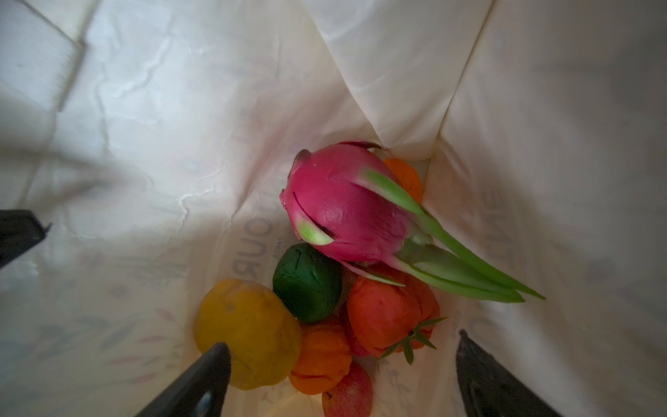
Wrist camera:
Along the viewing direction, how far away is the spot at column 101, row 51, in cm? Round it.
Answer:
That's 8cm.
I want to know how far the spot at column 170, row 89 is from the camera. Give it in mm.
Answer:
It's 96mm away.
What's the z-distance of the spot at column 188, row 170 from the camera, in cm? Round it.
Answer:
Estimated at 13cm.
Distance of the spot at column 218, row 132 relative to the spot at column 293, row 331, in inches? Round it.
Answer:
About 5in apart.
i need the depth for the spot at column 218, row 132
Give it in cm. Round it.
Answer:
It's roughly 12cm from the lens.
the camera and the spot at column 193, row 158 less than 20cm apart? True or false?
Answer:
True.
